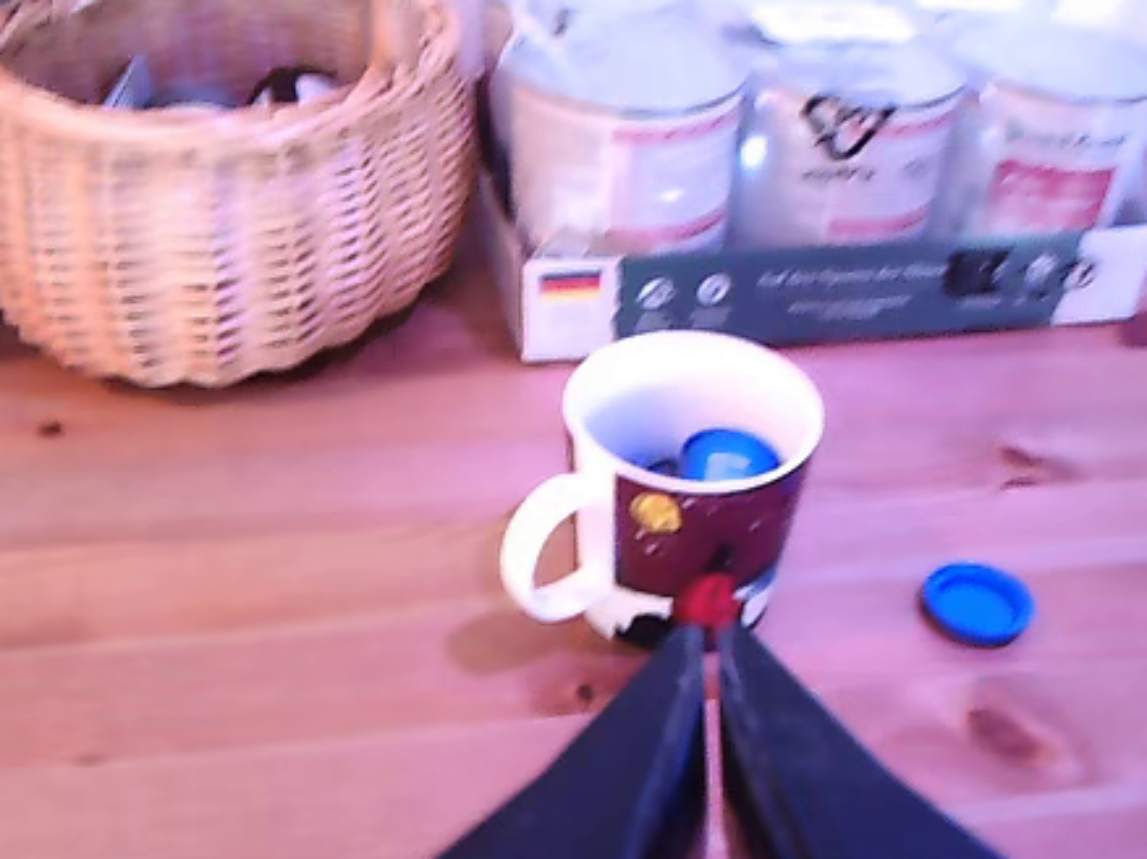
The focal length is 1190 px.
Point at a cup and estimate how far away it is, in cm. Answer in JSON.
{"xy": [655, 532], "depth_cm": 35.6}
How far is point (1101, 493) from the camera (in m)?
0.479
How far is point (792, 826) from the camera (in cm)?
8.8
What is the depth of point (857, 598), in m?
0.421
